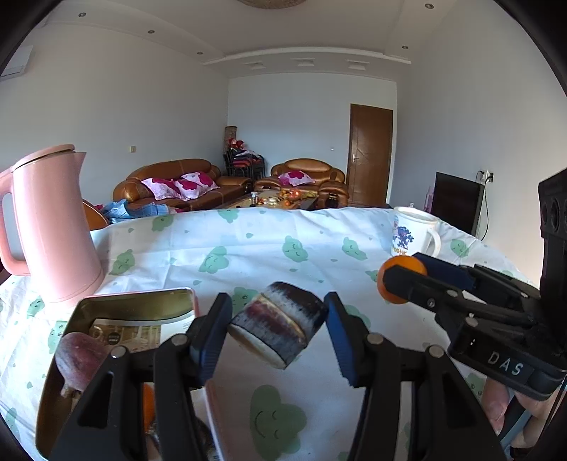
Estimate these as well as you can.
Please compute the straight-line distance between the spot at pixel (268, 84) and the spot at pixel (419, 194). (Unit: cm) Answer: 361.9 centimetres
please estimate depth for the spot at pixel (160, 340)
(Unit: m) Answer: 0.190 metres
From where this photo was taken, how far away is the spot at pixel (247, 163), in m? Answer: 3.853 metres
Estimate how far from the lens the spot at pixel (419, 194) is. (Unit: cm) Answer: 244.5 centimetres
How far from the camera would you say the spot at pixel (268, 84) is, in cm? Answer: 367.3 centimetres
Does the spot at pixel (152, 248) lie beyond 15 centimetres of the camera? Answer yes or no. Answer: yes
